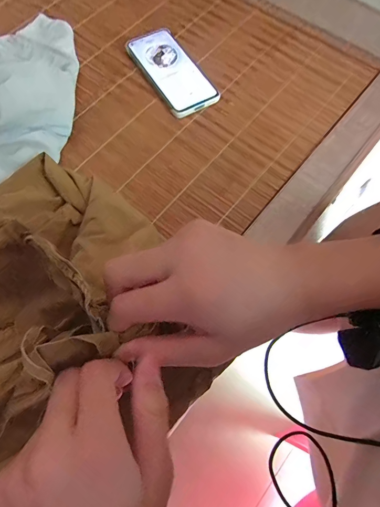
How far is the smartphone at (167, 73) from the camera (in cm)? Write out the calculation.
Edges: (145, 35), (201, 110)
True size across the line of sight: about 13.8 cm
Apparent size = sqrt((201 - 145)^2 + (110 - 35)^2) = 94 px
Focal length: about 330 px
Distance = focal length * true size / apparent size = 330 * 13.8 / 94 = 48.4 cm
